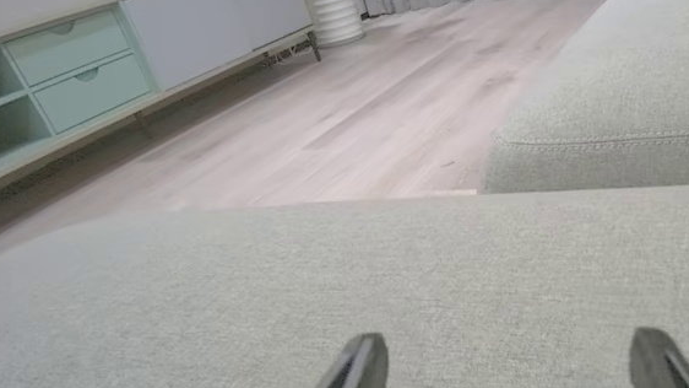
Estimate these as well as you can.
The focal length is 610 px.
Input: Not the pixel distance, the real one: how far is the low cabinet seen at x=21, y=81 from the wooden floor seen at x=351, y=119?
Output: About 3 ft, straight-line.
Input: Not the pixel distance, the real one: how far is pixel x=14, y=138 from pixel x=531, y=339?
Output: About 8 ft, straight-line.
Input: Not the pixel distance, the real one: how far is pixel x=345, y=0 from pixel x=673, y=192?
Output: About 11 ft, straight-line.
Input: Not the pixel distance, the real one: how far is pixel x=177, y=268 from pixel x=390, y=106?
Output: About 6 ft, straight-line.
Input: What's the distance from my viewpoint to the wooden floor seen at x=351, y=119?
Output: The depth is 7 ft.
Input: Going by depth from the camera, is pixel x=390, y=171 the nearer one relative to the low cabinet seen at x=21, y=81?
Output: yes
